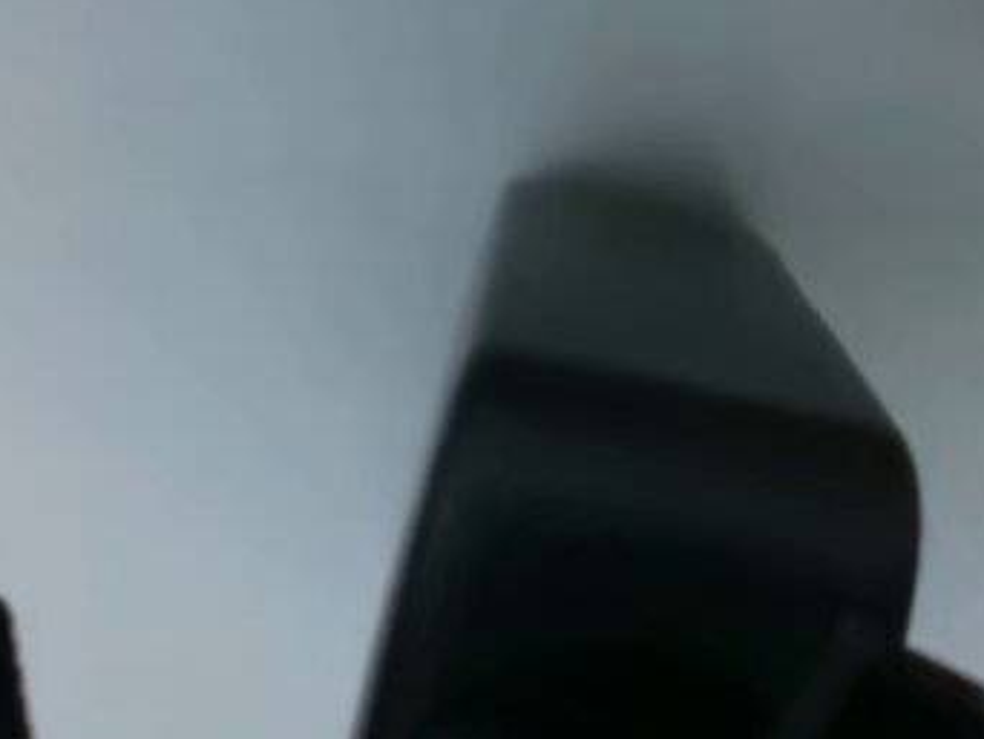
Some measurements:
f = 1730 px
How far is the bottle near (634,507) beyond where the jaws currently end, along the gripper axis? approximately 5 mm
